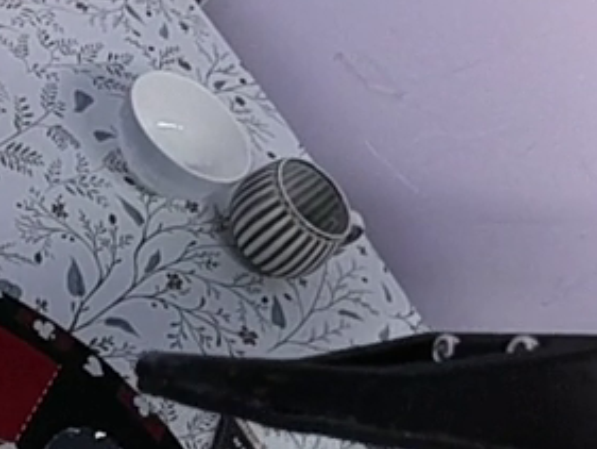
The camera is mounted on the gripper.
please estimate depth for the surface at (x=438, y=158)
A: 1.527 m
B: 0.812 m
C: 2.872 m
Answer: B
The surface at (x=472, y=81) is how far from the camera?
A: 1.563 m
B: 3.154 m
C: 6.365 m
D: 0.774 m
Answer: D
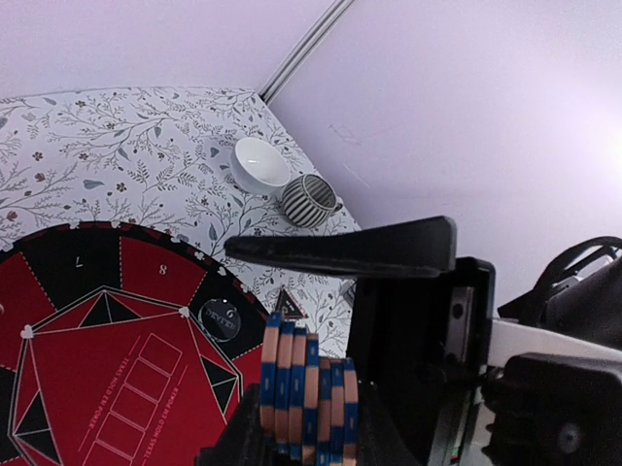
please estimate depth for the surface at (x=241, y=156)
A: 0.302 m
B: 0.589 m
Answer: B
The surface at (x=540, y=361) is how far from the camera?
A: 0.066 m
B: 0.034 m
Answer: A
